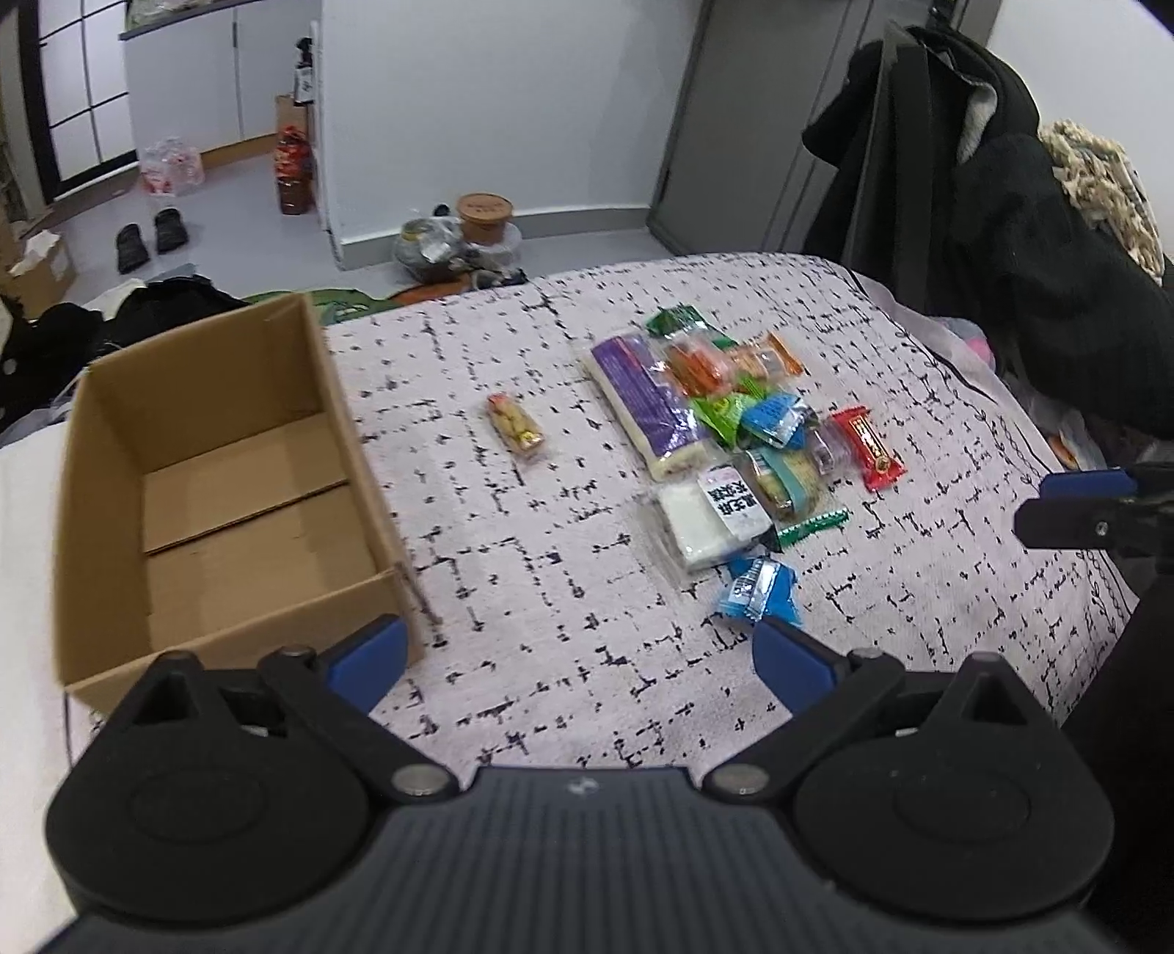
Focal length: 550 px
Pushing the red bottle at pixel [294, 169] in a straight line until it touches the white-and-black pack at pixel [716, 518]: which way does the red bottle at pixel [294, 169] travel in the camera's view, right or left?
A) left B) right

B)

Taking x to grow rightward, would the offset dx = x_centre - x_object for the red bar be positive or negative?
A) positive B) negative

B)

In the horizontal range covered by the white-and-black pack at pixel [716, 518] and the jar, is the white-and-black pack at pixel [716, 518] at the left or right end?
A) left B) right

B)

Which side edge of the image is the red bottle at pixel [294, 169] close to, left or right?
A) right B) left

B)

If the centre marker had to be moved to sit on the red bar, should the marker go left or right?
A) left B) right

B)

